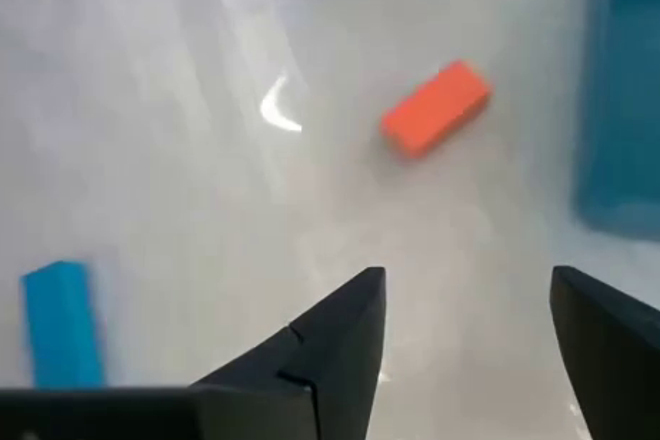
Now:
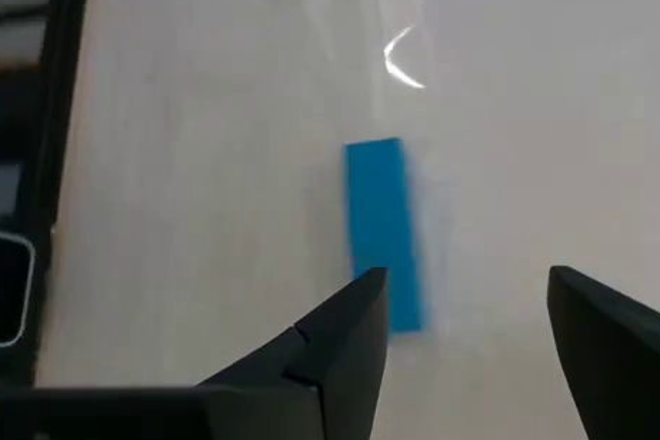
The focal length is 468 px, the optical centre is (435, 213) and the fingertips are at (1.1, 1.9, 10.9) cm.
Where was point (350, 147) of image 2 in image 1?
[27, 277]
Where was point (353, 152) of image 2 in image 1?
[29, 281]
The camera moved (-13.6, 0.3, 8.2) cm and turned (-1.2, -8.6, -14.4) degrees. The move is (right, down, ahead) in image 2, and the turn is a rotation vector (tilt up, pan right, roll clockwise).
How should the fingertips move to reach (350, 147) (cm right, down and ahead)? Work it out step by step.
Same point in image 1: (27, 277)
Lens distortion: small
With the camera's turn undone = (27, 277) rotated by (1.2, 8.6, 14.4) degrees = (135, 177)
Parallax in x = 135 - 350 = -215 px
Pixels from centre = 135 - 435 = -300 px
Depth = (focal length * move right - pixels from centre * move ahead) / parallax = (468 * (-13.6) - (-300) * 8.2) / (-215) = (-6364.8 - (-2460)) / (-215) = -3904.8 / (-215) = 18.2 cm
Right of the camera = (x - centre x) * depth / focal length = (350 - 435) * 18.2 / 468 = -3.3 cm
Down from the camera = (y - centre y) * depth / focal length = (147 - 213) * 18.2 / 468 = -2.6 cm
Offset = (right, down, depth) - fingertips = (-3.3, -2.6, 18.2) - (1.1, 1.9, 10.9) = (-4.4, -4.5, 7.3) cm
Between the fingers? no
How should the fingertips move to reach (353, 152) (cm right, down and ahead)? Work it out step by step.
Same point in image 1: (29, 281)
Lens distortion: small
With the camera's turn undone = (29, 281) rotated by (1.2, 8.6, 14.4) degrees = (136, 181)
Parallax in x = 136 - 353 = -217 px
Pixels from centre = 136 - 435 = -299 px
Depth = (focal length * move right - pixels from centre * move ahead) / parallax = (468 * (-13.6) - (-299) * 8.2) / (-217) = (-6364.8 - (-2451.8)) / (-217) = -3913 / (-217) = 18.0 cm
Right of the camera = (x - centre x) * depth / focal length = (353 - 435) * 18.0 / 468 = -3.2 cm
Down from the camera = (y - centre y) * depth / focal length = (152 - 213) * 18.0 / 468 = -2.3 cm
Offset = (right, down, depth) - fingertips = (-3.2, -2.3, 18.0) - (1.1, 1.9, 10.9) = (-4.3, -4.2, 7.1) cm
Between the fingers? no
